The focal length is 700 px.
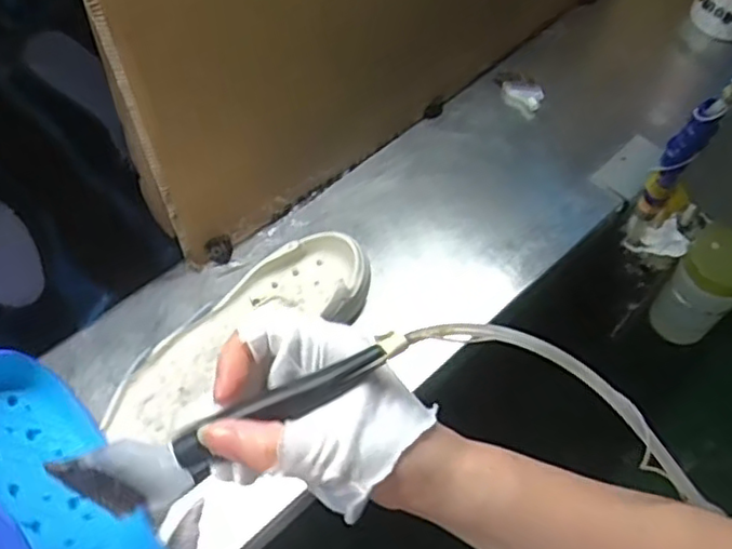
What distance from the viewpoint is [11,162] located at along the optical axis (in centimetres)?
76.1

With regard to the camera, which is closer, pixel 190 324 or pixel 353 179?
pixel 190 324

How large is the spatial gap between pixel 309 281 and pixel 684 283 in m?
0.411

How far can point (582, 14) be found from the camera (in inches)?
34.99

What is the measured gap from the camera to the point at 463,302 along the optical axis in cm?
65.6

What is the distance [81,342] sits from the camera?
2.005 ft

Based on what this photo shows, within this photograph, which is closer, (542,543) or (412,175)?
(542,543)

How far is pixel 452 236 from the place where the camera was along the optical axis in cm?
69.4

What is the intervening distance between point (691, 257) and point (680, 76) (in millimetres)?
288

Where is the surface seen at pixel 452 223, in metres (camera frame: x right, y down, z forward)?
(0.087, -0.052, 0.709)

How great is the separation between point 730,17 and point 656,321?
1.243ft

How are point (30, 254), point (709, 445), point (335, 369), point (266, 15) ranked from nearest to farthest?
point (335, 369)
point (266, 15)
point (30, 254)
point (709, 445)

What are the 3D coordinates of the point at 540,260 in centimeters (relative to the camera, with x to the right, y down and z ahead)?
(17.0, -1.3, 68.7)

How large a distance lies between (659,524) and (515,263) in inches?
14.85

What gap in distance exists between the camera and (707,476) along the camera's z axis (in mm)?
1364

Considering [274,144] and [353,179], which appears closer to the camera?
[274,144]

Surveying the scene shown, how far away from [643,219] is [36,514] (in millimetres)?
625

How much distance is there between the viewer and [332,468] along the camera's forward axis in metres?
0.298

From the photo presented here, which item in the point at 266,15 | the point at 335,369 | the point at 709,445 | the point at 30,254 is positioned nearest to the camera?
the point at 335,369

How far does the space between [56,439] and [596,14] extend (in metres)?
0.798

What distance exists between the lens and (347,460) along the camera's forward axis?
0.979ft

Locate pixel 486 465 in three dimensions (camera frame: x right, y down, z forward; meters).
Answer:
(0.056, 0.089, 0.328)

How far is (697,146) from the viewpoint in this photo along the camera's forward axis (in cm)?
62.2
